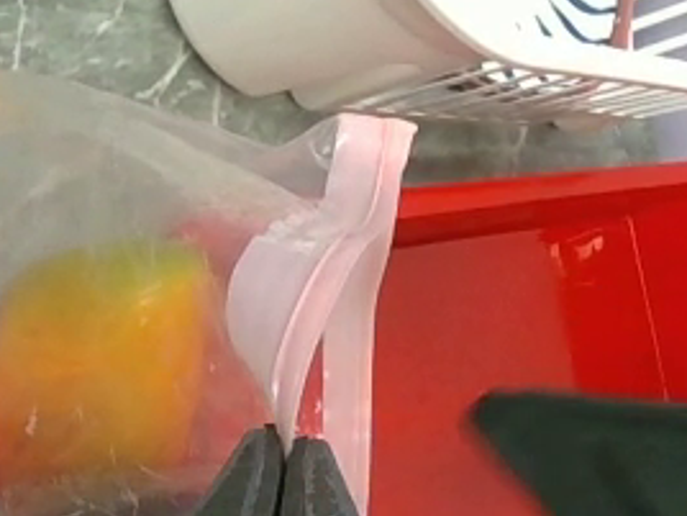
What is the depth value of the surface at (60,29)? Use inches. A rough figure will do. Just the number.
17
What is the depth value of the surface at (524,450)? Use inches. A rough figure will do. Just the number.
10
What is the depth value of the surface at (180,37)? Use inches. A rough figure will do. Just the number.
19
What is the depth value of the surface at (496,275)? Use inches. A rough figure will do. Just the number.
23
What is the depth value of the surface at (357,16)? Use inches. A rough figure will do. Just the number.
15
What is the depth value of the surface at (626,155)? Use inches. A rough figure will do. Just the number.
28
